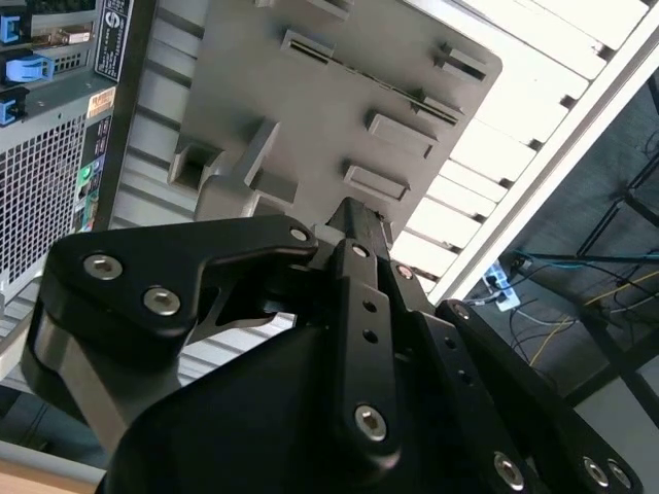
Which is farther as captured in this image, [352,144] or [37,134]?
[352,144]

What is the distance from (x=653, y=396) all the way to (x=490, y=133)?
3.818ft

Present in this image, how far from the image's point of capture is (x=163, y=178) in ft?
1.24

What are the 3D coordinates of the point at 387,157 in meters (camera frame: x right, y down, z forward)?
(0.051, -0.073, 0.348)

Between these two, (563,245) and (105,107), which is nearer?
(105,107)

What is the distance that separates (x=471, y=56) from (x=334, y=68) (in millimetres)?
102

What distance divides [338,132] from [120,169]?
0.630 feet

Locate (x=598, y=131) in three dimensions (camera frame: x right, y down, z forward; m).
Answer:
(0.224, -0.093, 0.333)

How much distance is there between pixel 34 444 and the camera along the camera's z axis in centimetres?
185.8

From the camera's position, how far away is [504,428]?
77 millimetres

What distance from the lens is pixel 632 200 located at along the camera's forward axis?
47.29 inches

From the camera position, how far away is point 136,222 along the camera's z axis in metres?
0.40

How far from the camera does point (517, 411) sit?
98 mm

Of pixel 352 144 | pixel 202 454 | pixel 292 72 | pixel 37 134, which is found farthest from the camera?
pixel 352 144

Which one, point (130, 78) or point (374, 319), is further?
point (130, 78)

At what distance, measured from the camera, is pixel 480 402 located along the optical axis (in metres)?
0.08

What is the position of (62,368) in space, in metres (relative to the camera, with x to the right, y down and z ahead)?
(-0.051, 0.024, 0.077)

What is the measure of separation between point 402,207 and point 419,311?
0.902 feet

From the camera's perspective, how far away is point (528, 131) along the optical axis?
0.34 meters

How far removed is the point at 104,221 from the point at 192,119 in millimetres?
135

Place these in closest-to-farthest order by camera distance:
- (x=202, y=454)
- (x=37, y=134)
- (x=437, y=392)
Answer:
(x=202, y=454) < (x=437, y=392) < (x=37, y=134)

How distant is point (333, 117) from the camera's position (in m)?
0.33

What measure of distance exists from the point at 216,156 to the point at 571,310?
1.47 metres
